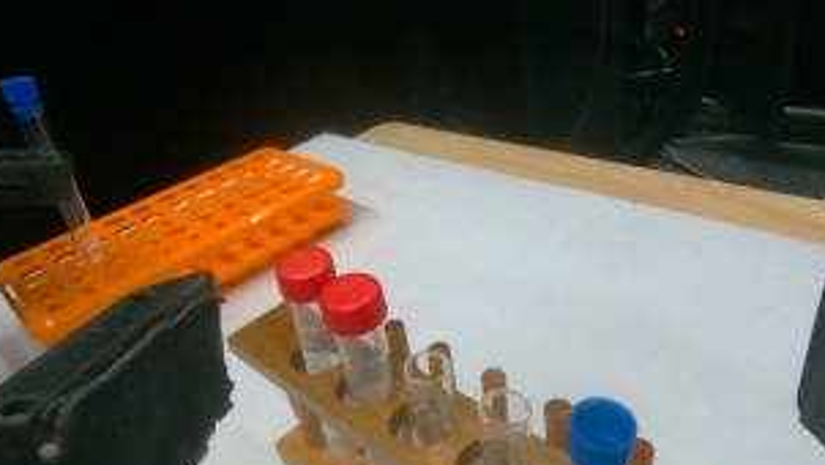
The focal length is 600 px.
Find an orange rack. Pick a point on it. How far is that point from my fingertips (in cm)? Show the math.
Where the fingertips would meet: at (496, 296), depth ≈ 11.2 cm
Orange rack: at (214, 225), depth ≈ 44.1 cm
Ahead = object depth - fingertip depth = 44.1 - 11.2 = 32.9 cm
Right of the fingertips ≈ -18.4 cm
Down from the fingertips ≈ -3.3 cm
Total distance = √(ahead² + right² + down²) = √(32.9² + (-18.4)² + (-3.3)²) = 37.8 cm
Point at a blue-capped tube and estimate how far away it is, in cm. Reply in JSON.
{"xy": [602, 433], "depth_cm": 14.8}
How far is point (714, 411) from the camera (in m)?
0.290
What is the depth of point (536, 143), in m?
1.726
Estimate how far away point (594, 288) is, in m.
0.386
